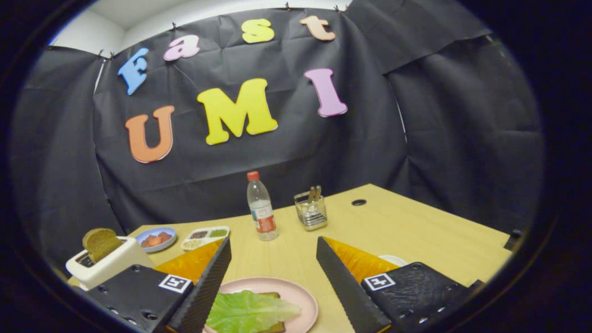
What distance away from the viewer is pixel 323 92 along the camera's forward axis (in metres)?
0.867

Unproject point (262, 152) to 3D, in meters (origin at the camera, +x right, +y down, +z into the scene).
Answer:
(-0.158, -0.078, 0.848)

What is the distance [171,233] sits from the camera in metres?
0.518

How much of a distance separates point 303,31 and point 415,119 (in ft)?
2.919

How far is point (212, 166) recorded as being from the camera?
0.795 metres

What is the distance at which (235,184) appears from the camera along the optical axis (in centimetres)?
82.5

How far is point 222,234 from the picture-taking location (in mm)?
523

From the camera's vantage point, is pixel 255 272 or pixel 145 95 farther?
pixel 145 95

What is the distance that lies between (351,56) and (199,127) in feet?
3.224

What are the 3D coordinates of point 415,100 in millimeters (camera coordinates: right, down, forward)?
(669, -403, 764)

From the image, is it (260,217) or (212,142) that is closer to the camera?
(260,217)

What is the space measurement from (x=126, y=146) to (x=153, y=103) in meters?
0.310

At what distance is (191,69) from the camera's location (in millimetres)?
710

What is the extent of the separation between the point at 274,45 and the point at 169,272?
3.696 feet

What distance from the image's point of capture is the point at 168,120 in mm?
720

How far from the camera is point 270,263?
0.374m
